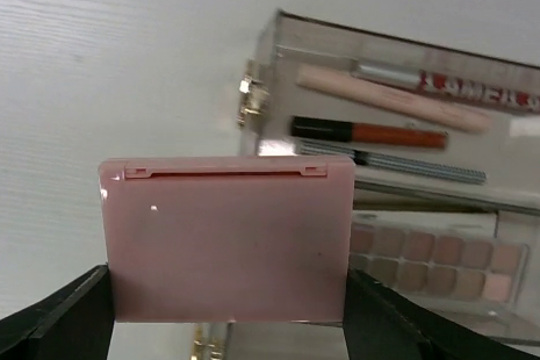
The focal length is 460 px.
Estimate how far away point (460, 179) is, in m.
0.303
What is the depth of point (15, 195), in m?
0.284
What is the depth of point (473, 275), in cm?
30.3
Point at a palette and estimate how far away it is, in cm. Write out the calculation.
Pixel: (446, 266)
Opposite edges: (432, 296), (440, 233)
Size in the image = √((440 − 432)² + (296 − 233)²) = 64 px
Actual size ≈ 4.3 cm
Depth = focal length × actual size ÷ size in the image = 460 × 4.3 ÷ 64 = 30.9 cm
